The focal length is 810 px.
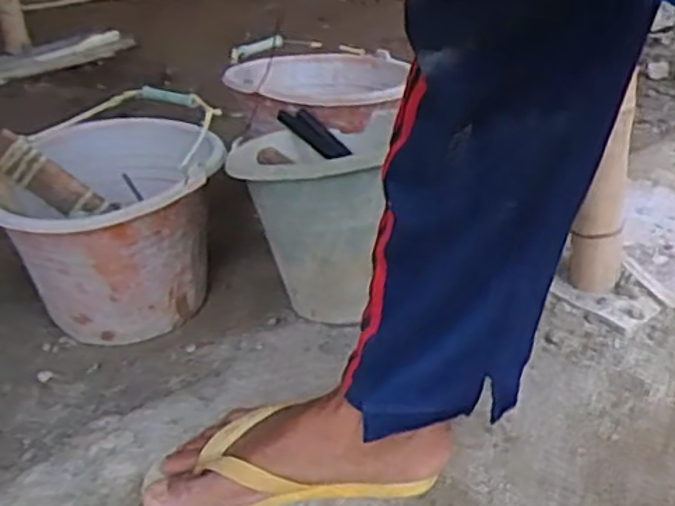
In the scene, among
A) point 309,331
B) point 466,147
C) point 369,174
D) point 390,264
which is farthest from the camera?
point 309,331

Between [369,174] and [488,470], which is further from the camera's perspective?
[369,174]

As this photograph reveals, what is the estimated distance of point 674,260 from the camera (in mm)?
957

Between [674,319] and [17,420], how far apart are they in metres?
0.741

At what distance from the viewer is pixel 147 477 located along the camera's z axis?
70.6 centimetres

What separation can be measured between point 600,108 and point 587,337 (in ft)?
1.325

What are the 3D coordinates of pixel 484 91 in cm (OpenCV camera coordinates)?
(9.1, -10.0, 49.6)

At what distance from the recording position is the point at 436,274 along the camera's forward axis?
1.849 feet

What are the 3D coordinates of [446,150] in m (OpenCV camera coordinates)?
(0.070, -0.066, 0.515)

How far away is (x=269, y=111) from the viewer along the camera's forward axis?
1013mm

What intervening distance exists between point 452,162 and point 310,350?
0.402 meters

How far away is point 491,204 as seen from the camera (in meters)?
0.521

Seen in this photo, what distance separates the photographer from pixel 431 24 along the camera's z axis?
0.488 meters

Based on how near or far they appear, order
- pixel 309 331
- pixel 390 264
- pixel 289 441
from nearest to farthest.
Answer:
pixel 390 264
pixel 289 441
pixel 309 331

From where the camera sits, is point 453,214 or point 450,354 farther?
point 450,354

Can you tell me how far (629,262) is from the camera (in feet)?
3.108

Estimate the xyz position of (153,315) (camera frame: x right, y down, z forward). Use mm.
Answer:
(-220, 74, 977)

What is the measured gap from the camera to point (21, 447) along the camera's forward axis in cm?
86.6

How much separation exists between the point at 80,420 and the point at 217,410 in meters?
0.174

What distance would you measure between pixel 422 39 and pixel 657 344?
1.713 ft

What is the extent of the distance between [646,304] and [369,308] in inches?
17.13

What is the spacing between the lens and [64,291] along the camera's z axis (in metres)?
0.950

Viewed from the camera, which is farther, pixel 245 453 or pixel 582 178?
pixel 245 453
